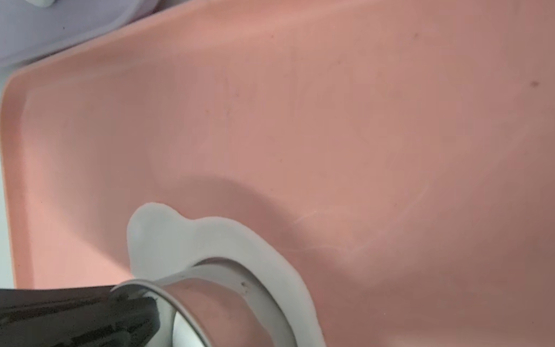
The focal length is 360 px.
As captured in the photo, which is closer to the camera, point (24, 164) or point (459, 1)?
point (459, 1)

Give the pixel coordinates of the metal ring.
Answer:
[278, 337]

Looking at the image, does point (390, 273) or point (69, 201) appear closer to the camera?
point (390, 273)

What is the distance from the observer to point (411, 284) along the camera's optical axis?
10.3 cm

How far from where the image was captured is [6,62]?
204 mm

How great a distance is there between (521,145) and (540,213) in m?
0.015

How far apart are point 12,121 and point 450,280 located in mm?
242

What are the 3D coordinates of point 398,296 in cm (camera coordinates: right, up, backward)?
(3.3, -3.2, -10.5)

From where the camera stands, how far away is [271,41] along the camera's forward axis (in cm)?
12.0

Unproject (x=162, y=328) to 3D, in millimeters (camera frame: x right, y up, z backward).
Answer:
(-44, -57, -131)

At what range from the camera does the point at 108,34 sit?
0.150 m

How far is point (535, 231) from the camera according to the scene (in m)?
0.090

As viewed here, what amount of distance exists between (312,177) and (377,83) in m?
0.030

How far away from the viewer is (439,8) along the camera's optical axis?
0.098 meters

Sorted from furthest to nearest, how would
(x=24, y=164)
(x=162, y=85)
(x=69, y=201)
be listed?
(x=24, y=164), (x=69, y=201), (x=162, y=85)

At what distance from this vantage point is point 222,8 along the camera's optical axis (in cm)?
12.4

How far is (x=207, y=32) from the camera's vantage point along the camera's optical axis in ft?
0.431

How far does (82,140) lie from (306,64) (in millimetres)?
127
